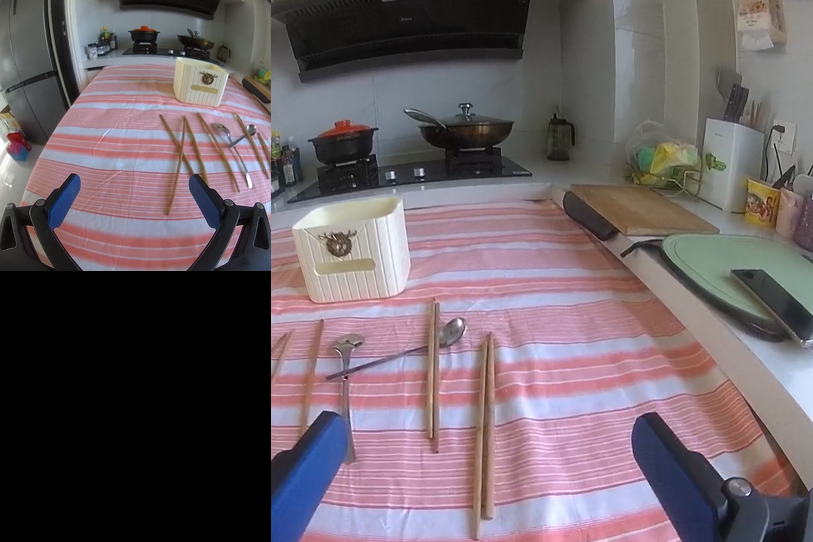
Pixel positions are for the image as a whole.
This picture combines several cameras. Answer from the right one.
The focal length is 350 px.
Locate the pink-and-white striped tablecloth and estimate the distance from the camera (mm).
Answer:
(550, 270), 567 mm

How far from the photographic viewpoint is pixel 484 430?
27.9cm

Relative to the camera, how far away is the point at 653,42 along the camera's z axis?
0.900 meters

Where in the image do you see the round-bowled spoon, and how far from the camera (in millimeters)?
(452,332), 387 millimeters

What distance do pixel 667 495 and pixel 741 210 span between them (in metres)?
0.963

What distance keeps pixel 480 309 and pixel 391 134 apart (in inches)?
44.58

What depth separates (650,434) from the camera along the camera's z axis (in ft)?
0.323

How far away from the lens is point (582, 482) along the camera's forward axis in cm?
23.7

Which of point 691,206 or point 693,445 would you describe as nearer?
point 693,445

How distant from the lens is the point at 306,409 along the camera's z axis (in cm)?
26.5

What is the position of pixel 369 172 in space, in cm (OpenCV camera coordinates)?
(-56.3, -34.8, 102.3)

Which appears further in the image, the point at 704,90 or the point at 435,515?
the point at 704,90

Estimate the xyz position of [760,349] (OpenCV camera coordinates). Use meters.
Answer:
(0.237, 0.074, 0.308)

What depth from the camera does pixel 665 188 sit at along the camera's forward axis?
94.1cm

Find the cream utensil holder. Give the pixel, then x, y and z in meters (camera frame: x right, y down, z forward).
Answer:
[354,250], at (-0.255, -0.034, 0.424)

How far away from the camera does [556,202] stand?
910 millimetres

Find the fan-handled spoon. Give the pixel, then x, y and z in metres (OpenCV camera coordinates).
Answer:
(346, 371), at (-0.209, 0.105, 0.316)

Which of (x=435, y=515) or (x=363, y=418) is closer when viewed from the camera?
(x=435, y=515)

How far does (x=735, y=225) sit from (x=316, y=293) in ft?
2.881

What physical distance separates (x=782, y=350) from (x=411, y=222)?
759mm

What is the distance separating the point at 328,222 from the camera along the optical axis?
49.9 cm
